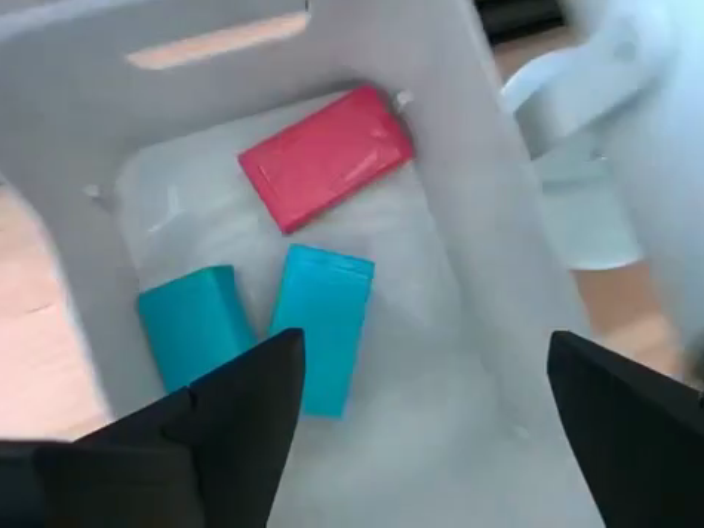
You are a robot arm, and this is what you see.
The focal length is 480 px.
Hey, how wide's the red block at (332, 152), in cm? 3.5
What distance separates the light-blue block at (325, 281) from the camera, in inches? 7.2
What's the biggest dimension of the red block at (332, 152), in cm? 6.1
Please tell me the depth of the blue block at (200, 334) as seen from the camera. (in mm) 172
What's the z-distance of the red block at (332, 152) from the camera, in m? 0.187
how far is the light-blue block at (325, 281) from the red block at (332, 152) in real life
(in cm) 5.0
